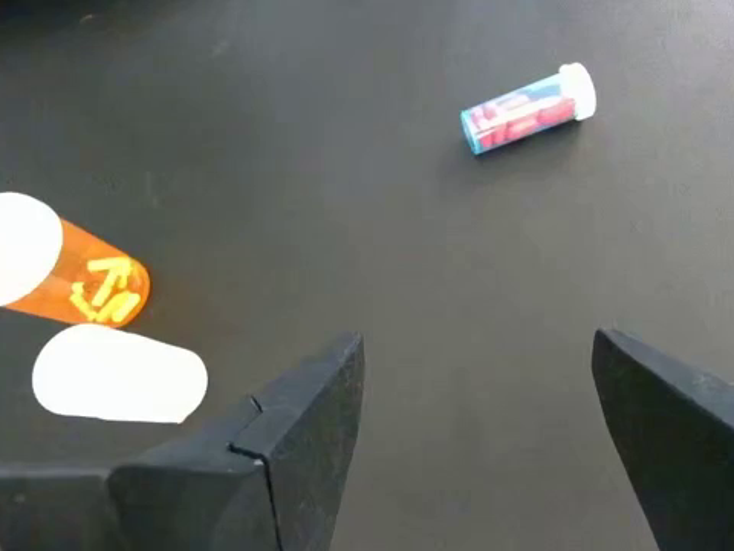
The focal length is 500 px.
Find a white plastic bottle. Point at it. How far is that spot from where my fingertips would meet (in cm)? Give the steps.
Where the fingertips would meet: at (492, 359), depth ~ 10.9 cm
White plastic bottle: at (118, 377), depth ~ 18.0 cm
Forward = object depth - fingertip depth = 18.0 - 10.9 = 7.1 cm
Right of the fingertips ~ -13.0 cm
Down from the fingertips ~ 1.9 cm
Total distance = sqrt(forward**2 + right**2 + down**2) = sqrt(7.1**2 + (-13.0)**2 + 1.9**2) = 14.9 cm
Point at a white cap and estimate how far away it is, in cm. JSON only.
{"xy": [3, 250], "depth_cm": 18.9}
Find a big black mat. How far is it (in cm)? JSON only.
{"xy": [447, 216], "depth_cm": 24.7}
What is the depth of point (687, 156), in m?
0.244
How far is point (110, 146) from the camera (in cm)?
28.2
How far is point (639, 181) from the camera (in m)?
0.242
